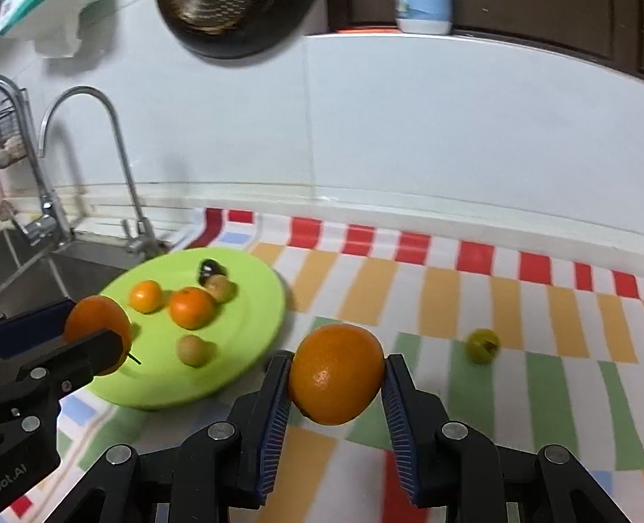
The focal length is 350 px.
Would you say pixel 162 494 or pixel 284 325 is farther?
pixel 284 325

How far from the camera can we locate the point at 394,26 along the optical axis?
34.5 cm

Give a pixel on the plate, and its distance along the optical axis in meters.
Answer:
[252,335], 0.287 meters

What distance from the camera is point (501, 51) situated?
0.895 feet

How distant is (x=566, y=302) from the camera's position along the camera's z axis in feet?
1.012

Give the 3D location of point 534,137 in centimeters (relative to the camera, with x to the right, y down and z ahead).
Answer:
(22.6, -13.5, 30.9)

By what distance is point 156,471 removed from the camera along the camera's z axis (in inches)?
2.56

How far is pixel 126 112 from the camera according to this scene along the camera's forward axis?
1.494 ft

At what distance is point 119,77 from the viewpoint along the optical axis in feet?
1.389

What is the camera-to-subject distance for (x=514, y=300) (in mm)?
320

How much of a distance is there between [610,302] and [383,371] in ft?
1.188

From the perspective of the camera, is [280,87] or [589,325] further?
[280,87]

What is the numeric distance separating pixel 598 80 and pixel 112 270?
66.8cm

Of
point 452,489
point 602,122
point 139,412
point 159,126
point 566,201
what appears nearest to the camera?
point 452,489

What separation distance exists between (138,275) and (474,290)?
1.229ft

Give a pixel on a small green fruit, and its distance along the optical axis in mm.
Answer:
[482, 346], 250 mm

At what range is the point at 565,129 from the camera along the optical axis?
289 millimetres

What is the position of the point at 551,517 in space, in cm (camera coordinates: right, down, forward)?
(4.4, 4.9, 4.3)

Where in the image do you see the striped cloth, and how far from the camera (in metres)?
[559,392], 0.223 metres

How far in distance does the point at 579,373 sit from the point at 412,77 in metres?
0.330
